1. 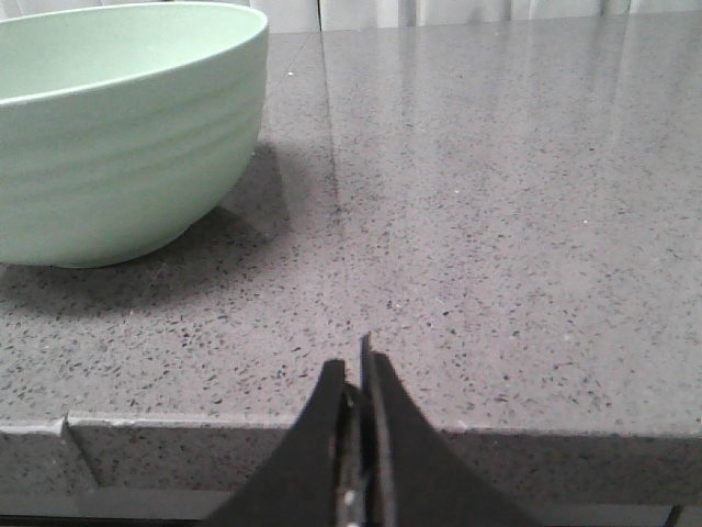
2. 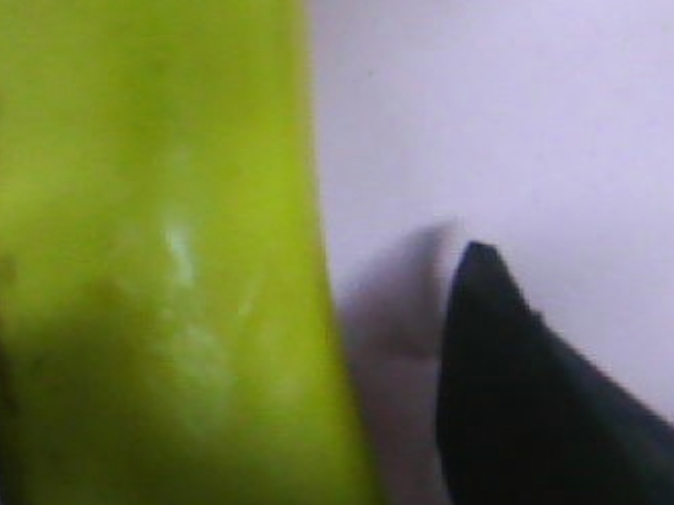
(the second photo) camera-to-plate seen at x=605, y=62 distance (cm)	14.9
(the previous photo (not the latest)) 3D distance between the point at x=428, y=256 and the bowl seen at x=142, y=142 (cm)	13.4
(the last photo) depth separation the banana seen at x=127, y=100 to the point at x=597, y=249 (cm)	5.5
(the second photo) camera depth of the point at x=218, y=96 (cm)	9.8
